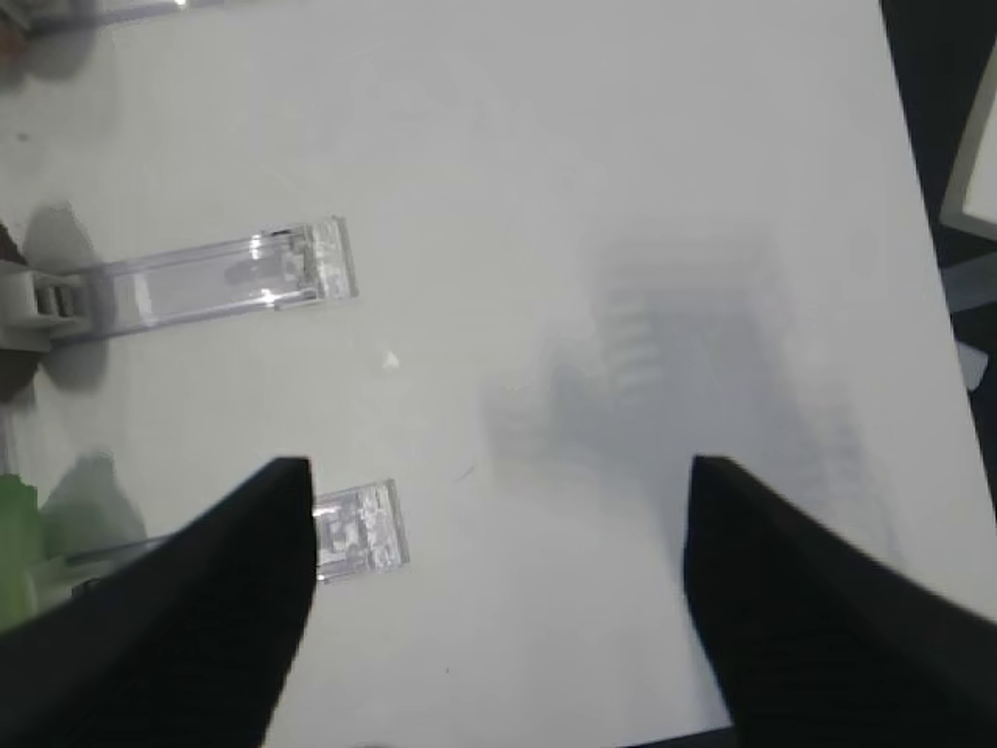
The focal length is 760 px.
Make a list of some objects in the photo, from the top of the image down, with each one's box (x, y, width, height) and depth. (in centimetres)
1. clear plastic strip: [51, 218, 306, 126]; 35.2 cm
2. clear plastic strip: [0, 405, 16, 70]; 34.6 cm
3. green object: [0, 475, 44, 156]; 29.9 cm
4. clear plastic strip: [313, 480, 97, 103]; 34.5 cm

